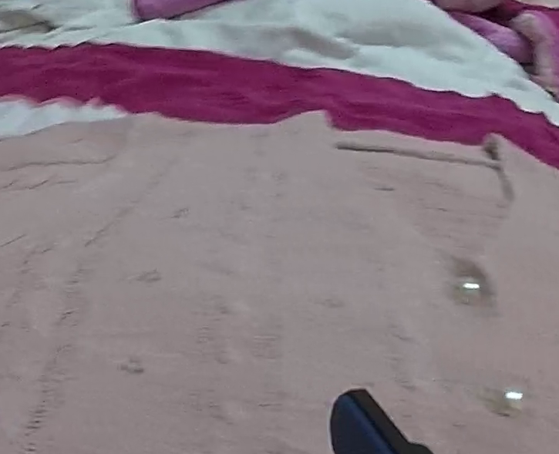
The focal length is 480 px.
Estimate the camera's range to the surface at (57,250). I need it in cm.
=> 20.3 cm
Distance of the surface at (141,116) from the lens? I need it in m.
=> 0.308 m
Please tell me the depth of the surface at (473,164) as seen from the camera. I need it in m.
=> 0.337 m
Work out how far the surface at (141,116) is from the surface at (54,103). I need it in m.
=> 0.101 m
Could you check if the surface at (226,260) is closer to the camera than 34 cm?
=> yes
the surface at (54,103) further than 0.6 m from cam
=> no
